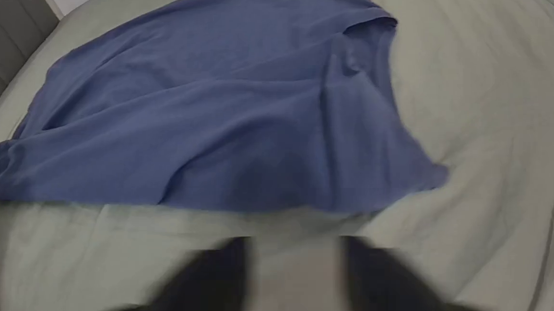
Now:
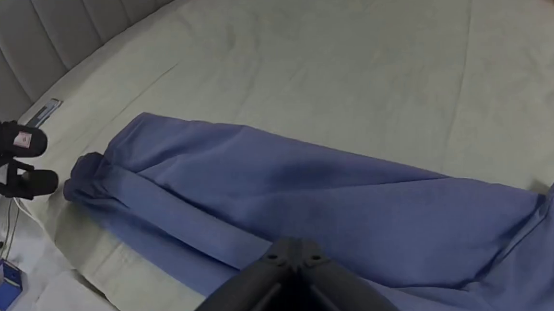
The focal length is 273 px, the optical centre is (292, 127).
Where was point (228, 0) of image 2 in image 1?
[67, 35]
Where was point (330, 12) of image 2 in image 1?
[126, 18]
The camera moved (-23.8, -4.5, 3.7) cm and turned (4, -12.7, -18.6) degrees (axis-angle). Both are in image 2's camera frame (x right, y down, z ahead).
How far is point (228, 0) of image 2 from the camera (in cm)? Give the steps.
Same point in image 1: (67, 35)
Lens distortion: too large to triangulate
Depth by eye ≈ 75.6 cm
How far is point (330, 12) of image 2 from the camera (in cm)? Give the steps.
Same point in image 1: (126, 18)
Lens distortion: too large to triangulate
Depth by eye ≈ 54.2 cm
